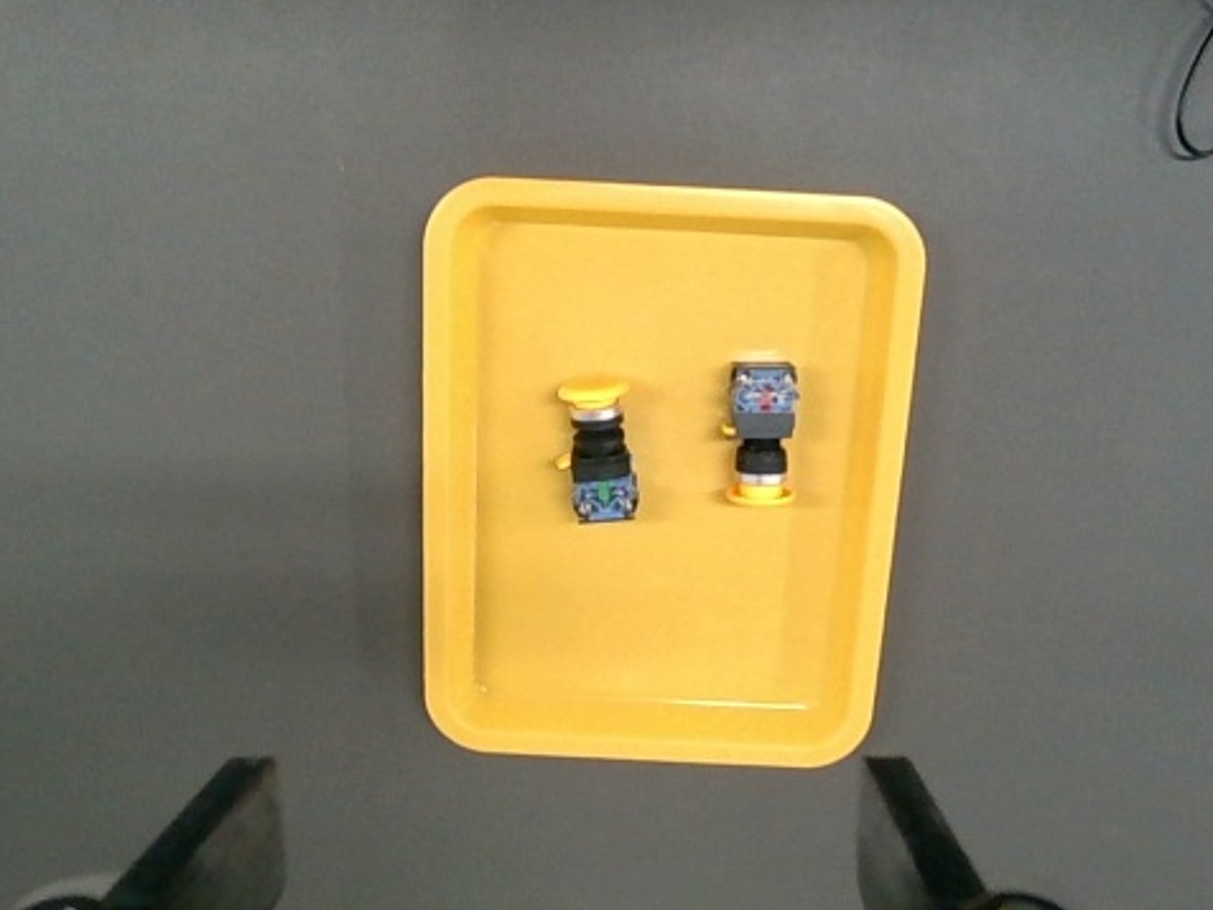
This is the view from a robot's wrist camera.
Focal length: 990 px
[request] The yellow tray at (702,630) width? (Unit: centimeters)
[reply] About 26.3cm.
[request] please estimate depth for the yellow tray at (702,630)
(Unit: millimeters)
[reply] About 596mm.
